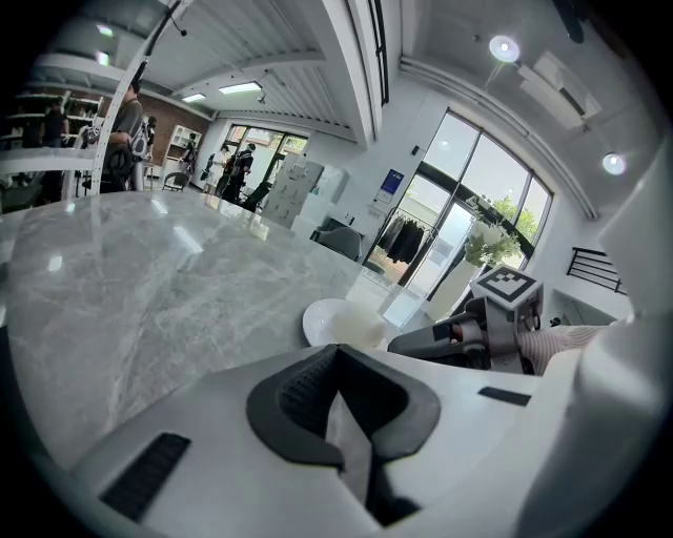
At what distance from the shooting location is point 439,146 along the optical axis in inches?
100.62

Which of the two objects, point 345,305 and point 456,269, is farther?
point 456,269

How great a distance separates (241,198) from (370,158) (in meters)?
2.887

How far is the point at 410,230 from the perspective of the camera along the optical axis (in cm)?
268.1

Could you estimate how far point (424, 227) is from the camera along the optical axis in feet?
9.386

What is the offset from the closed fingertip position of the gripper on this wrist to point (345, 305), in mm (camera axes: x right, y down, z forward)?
(8, 9, 159)

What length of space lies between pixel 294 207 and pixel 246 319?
315.8 centimetres

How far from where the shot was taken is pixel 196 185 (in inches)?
158.37

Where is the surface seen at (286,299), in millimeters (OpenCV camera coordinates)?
(-73, 46, 227)

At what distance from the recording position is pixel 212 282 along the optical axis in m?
0.178

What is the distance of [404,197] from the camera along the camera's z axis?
9.847ft

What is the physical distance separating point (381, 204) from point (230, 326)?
3.278m

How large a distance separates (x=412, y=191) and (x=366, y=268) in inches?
125.19

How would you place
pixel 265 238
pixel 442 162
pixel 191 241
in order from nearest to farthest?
1. pixel 191 241
2. pixel 265 238
3. pixel 442 162

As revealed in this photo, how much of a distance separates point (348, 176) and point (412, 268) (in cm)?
240.1

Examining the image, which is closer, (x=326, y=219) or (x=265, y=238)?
(x=265, y=238)

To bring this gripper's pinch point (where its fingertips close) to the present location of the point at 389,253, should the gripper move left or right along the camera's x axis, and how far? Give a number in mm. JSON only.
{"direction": "right", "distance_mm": 981}

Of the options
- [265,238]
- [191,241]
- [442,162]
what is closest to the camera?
[191,241]

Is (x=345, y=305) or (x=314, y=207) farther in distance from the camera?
(x=314, y=207)

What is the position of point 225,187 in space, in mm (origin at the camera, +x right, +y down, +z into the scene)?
(-2190, -1619, 2583)

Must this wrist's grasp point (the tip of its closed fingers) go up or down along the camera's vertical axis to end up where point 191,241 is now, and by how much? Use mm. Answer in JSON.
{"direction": "up", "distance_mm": 102}

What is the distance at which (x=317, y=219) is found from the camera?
285.2 cm

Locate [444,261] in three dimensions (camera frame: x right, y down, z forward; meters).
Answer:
(2.386, -0.172, 3.117)

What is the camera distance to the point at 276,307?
0.202 m

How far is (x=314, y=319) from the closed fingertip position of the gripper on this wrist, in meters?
0.111

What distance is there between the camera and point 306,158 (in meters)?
3.125

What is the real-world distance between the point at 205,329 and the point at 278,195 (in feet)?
11.283
